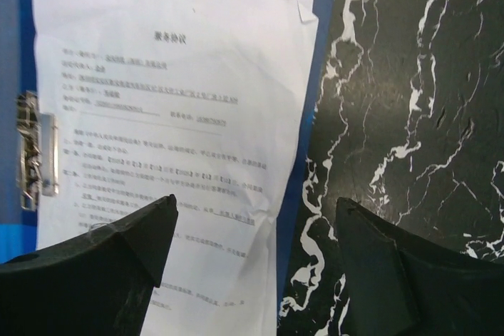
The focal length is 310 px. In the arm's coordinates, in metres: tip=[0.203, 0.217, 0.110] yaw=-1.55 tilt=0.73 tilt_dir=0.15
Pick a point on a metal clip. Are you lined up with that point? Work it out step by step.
Metal clip: pixel (37, 128)
Going straight down, the gripper lands at: (273, 171)
Error right in the image ~ -0.197 m
Error up in the image ~ 0.035 m
Image right, in the arm's axes = (cos(yaw), sin(yaw)) = (cos(-1.55), sin(-1.55)) = (0.021, -1.000)
Image up, in the arm's axes = (-sin(yaw), cos(yaw)) = (1.000, 0.021)
Move = error right * image right + error up * image up = -0.197 * (0.021, -1.000) + 0.035 * (1.000, 0.021) = (0.031, 0.198) m
Goal = tip + move = (0.203, 0.217) + (0.031, 0.198) = (0.234, 0.415) m
Length of the move = sqrt(0.031**2 + 0.198**2) = 0.200 m
Lined up (within 0.02 m)? 0.200 >= 0.02, so no
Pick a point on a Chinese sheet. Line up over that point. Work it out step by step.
Chinese sheet: pixel (174, 71)
Going straight down, the gripper lands at: (273, 171)
Error right in the image ~ -0.075 m
Error up in the image ~ 0.078 m
Image right, in the arm's axes = (cos(yaw), sin(yaw)) = (cos(-1.55), sin(-1.55)) = (0.021, -1.000)
Image up, in the arm's axes = (-sin(yaw), cos(yaw)) = (1.000, 0.021)
Move = error right * image right + error up * image up = -0.075 * (0.021, -1.000) + 0.078 * (1.000, 0.021) = (0.076, 0.077) m
Goal = tip + move = (0.203, 0.217) + (0.076, 0.077) = (0.279, 0.294) m
Length of the move = sqrt(0.076**2 + 0.077**2) = 0.108 m
Lined up before the move (within 0.02 m)? 0.108 >= 0.02, so no
